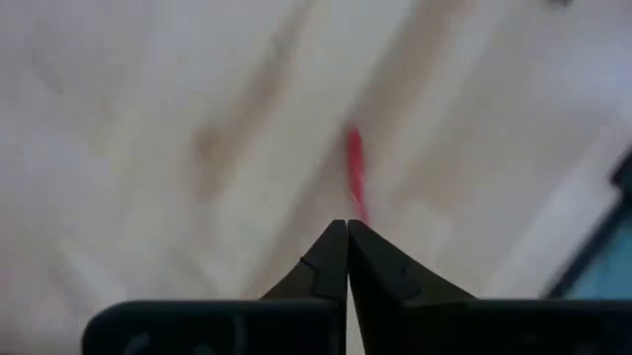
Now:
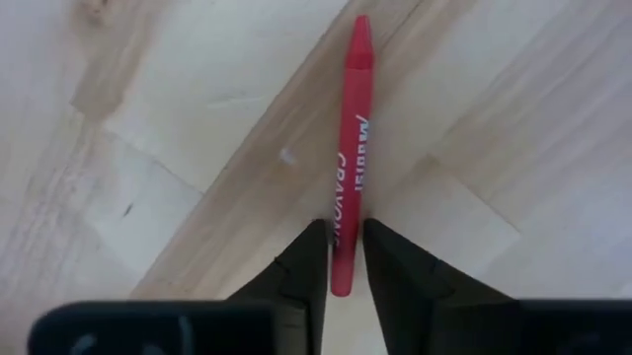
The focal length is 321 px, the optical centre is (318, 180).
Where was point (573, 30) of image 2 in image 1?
[454, 135]
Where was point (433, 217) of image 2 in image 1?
[412, 233]
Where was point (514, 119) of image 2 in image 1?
[440, 177]
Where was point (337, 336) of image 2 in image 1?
hidden
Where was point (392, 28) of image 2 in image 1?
[375, 149]
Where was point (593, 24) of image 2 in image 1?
[462, 132]
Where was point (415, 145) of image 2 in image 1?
[395, 199]
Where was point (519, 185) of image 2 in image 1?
[451, 208]
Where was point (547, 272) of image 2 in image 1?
[478, 250]
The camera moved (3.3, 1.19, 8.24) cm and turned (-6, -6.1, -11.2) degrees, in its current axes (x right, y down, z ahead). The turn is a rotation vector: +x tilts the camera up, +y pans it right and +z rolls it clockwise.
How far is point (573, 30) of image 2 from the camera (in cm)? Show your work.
Match in image 1: (454, 135)
Lens distortion: small
With the camera's turn undone = (454, 135) rotated by (6, 6.1, 11.2) degrees = (509, 130)
Parallax in y = 130 - 30 = 100 px
Pixels from centre = 130 - 180 = -50 px
Depth = (focal length * move down - pixels from centre * move ahead) / parallax = (321 * 1.19 - (-50) * 8.24) / 100 = (381.99 - (-412)) / 100 = 793.99 / 100 = 7.9 cm
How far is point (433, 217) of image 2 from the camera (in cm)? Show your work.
Match in image 1: (412, 233)
Lens distortion: small
With the camera's turn undone = (412, 233) rotated by (6, 6.1, 11.2) degrees = (439, 221)
Parallax in x = 439 - 433 = 6 px, too small to triangulate
Depth by eye ~ 9.9 cm
